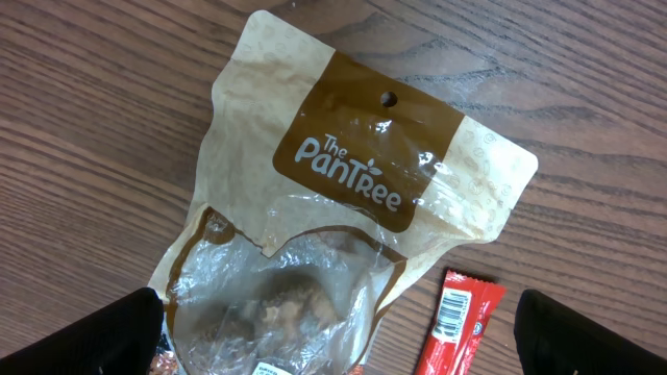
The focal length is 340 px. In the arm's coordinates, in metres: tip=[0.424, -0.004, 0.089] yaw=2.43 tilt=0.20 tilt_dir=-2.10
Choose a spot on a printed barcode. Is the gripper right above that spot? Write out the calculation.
Printed barcode: pixel (454, 302)
Spot straight below the gripper: (337, 223)
Offset right in the picture ≈ 0.066 m
Offset up in the picture ≈ -0.053 m
Picture right, in the arm's axes = (cos(yaw), sin(yaw)) = (cos(2.43), sin(2.43)) = (-0.757, 0.653)
Picture up, in the arm's axes = (-sin(yaw), cos(yaw)) = (-0.653, -0.757)
Move = offset right × picture right + offset up × picture up = 0.066 × (-0.757, 0.653) + (-0.053) × (-0.653, -0.757) = (-0.015, 0.083) m
Goal = tip + move = (0.424, -0.004) + (-0.015, 0.083) = (0.409, 0.079) m
Length of the move = √((-0.015)² + 0.083²) = 0.084 m
Lined up (within 0.02 m)? 0.084 ≥ 0.02, so no
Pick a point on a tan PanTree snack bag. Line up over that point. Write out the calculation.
Tan PanTree snack bag: pixel (355, 178)
Spot straight below the gripper: (337, 223)
Offset right in the picture ≈ 0.008 m
Offset up in the picture ≈ 0.021 m
Picture right, in the arm's axes = (cos(yaw), sin(yaw)) = (cos(2.43), sin(2.43)) = (-0.757, 0.653)
Picture up, in the arm's axes = (-sin(yaw), cos(yaw)) = (-0.653, -0.757)
Move = offset right × picture right + offset up × picture up = 0.008 × (-0.757, 0.653) + 0.021 × (-0.653, -0.757) = (-0.020, -0.011) m
Goal = tip + move = (0.424, -0.004) + (-0.020, -0.011) = (0.404, -0.015) m
Length of the move = √((-0.020)² + (-0.011)²) = 0.023 m
Lined up before the move (within 0.02 m)? 0.023 ≥ 0.02, so no
